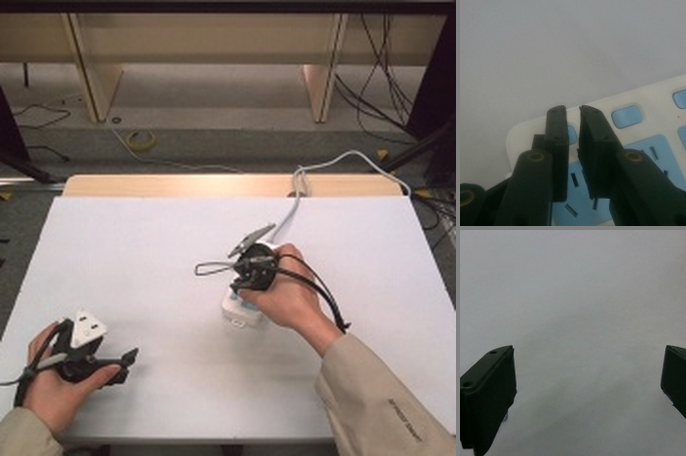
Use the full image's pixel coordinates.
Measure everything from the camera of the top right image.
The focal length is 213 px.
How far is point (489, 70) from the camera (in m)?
0.170
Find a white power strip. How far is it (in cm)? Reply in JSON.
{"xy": [660, 128], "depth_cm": 12.8}
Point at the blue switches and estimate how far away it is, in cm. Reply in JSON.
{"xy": [627, 115], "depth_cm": 13.0}
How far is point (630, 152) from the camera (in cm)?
7.2
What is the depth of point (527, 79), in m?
0.169
